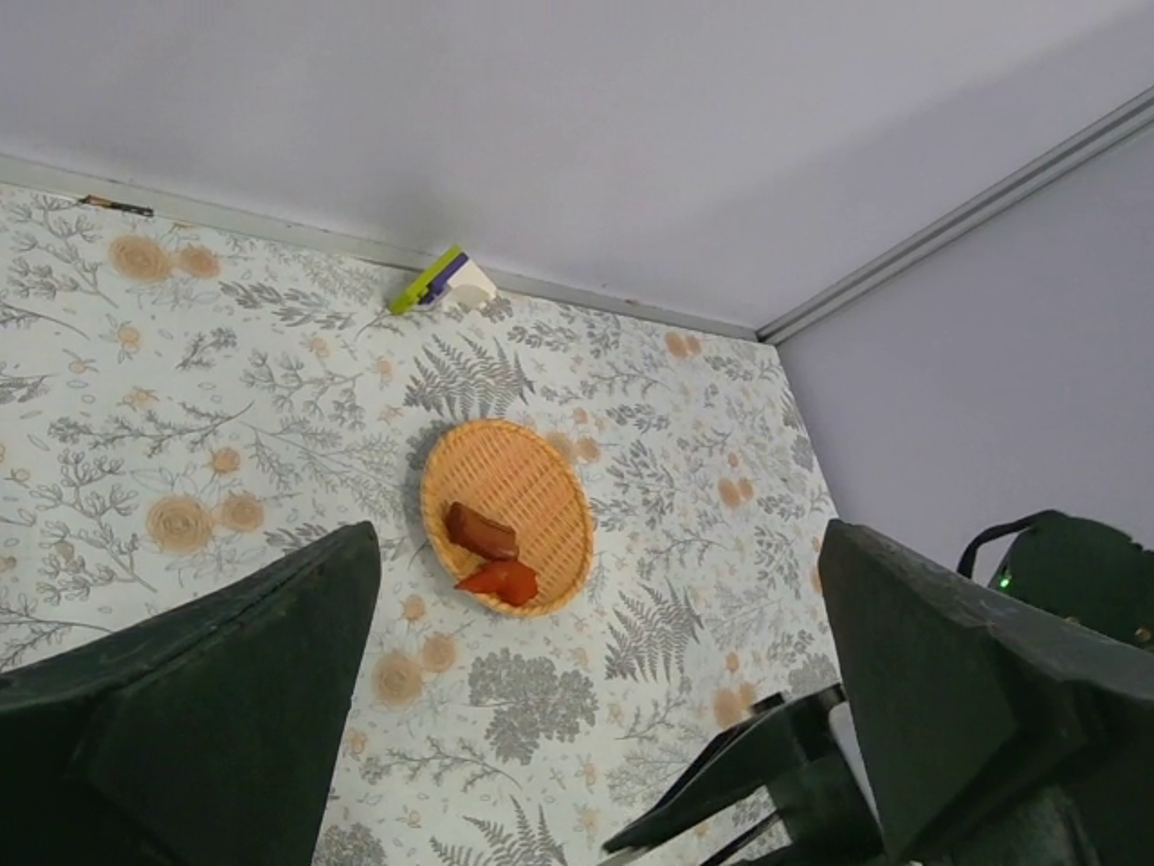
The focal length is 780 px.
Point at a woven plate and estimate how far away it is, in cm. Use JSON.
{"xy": [494, 469], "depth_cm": 69.0}
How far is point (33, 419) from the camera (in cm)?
46.9
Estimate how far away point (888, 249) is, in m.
1.06
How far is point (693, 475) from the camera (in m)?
0.91
